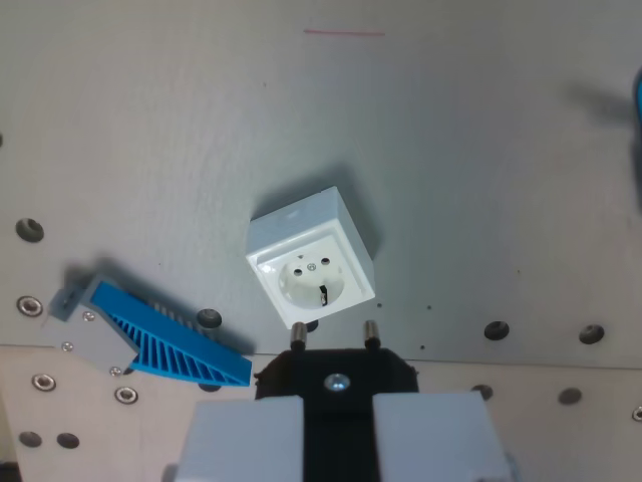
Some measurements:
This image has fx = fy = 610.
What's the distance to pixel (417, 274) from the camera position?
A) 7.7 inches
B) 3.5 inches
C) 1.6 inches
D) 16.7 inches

D

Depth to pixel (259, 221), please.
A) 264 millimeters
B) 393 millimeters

B

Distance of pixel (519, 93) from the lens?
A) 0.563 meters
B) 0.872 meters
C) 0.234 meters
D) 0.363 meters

D

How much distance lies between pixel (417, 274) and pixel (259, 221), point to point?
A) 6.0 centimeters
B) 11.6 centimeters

B

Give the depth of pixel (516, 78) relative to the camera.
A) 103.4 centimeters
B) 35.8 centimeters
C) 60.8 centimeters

B

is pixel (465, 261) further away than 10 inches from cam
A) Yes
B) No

A

